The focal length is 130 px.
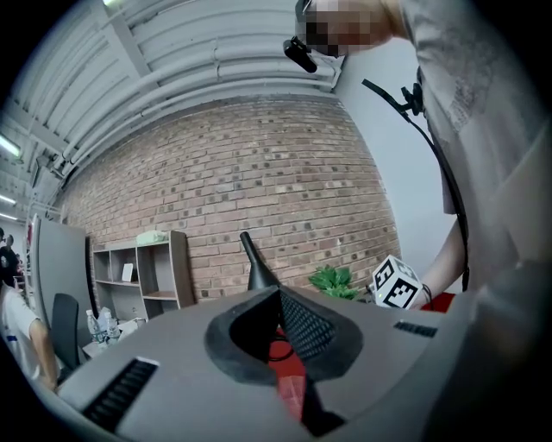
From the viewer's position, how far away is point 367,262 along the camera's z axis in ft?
2.342

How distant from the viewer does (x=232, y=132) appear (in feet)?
2.709

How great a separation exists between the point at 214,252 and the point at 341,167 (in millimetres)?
987

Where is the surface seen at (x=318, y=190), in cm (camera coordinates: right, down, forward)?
(26.2, -19.0, 77.6)

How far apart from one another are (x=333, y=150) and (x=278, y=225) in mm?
698

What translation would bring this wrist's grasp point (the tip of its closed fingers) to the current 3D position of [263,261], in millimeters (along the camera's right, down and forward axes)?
(-78, 163, 568)

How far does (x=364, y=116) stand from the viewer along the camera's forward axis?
2.732 feet

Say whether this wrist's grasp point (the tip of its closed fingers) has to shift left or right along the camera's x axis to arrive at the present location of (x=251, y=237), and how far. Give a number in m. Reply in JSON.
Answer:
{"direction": "left", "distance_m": 0.145}

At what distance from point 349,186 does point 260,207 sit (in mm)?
615

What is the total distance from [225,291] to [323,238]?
0.621 m

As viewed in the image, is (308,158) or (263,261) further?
(308,158)

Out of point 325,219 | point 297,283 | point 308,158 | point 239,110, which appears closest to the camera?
point 297,283

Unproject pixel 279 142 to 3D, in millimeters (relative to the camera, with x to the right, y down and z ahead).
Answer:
(23, -545, 828)

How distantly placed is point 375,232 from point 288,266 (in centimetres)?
63.3

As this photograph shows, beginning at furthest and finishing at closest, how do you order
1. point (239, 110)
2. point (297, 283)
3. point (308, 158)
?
point (239, 110) → point (308, 158) → point (297, 283)

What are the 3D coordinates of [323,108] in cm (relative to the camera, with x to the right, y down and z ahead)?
(43.6, -106.0, 95.9)

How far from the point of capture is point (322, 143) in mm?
855

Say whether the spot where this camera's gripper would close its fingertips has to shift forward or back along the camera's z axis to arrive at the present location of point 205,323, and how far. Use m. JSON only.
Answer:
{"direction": "back", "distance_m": 0.056}

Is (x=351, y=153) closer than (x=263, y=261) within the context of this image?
No

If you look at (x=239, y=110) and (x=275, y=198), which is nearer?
(x=275, y=198)

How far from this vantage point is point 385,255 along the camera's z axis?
28.83 inches

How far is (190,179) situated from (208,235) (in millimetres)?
394

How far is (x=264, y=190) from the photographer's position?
751mm

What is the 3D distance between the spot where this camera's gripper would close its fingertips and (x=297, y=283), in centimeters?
63.6

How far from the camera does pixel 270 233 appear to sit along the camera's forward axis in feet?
2.318

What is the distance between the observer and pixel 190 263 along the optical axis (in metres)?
0.644

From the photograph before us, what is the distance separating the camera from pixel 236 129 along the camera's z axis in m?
0.833
